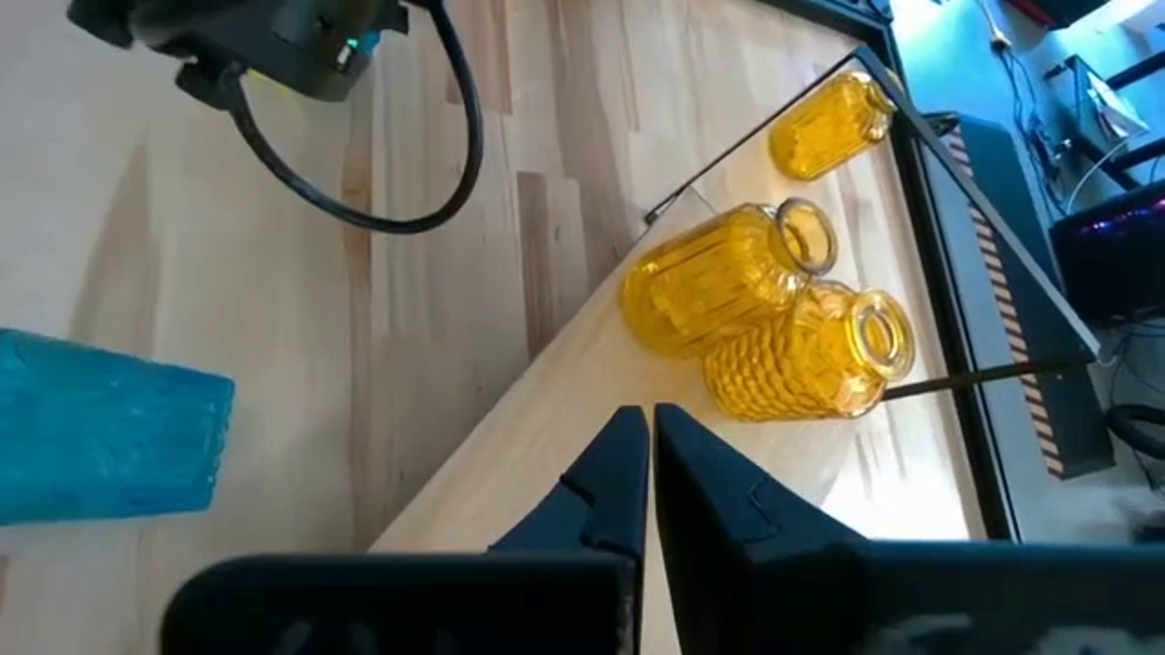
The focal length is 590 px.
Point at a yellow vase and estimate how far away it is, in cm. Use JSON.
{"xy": [721, 279], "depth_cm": 27.3}
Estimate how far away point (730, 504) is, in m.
0.067
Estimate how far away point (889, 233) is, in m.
0.551
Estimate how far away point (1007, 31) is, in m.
2.994
